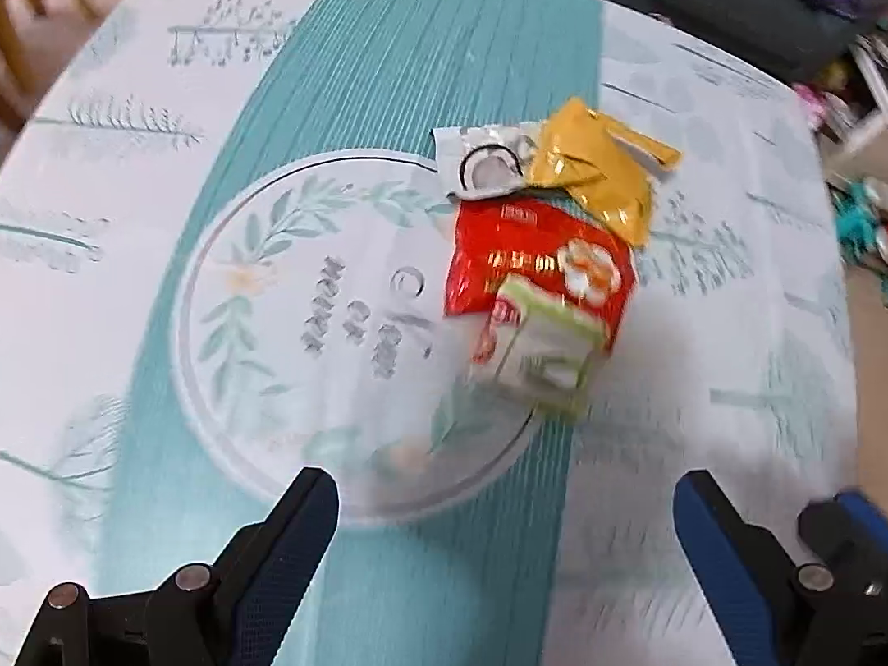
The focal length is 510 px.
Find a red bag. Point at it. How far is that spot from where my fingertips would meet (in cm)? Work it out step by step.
Where the fingertips would meet: pixel (509, 463), depth: about 13.1 cm
Red bag: pixel (560, 252), depth: about 25.3 cm
Ahead = object depth - fingertip depth = 25.3 - 13.1 = 12.2 cm
Right of the fingertips: about 2.5 cm
Down from the fingertips: about -7.5 cm
Distance = sqrt(ahead^2 + right^2 + down^2) = sqrt(12.2^2 + 2.5^2 + (-7.5)^2) = 14.5 cm
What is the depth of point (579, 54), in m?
0.337
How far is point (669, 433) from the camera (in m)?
0.259
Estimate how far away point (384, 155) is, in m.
0.264
